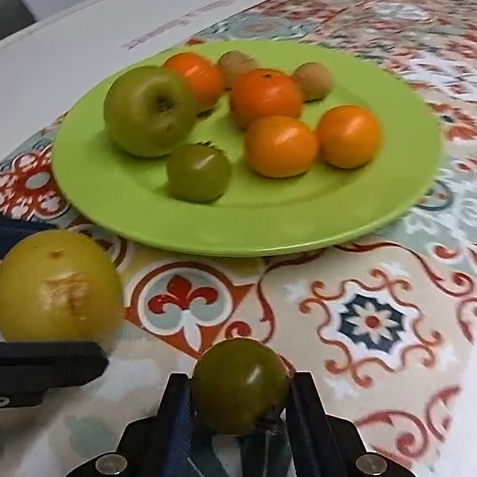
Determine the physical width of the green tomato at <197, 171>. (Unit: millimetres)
29 mm
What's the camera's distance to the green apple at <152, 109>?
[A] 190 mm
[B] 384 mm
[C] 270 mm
A
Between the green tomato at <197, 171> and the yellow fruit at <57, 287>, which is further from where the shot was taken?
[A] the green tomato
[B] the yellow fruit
A
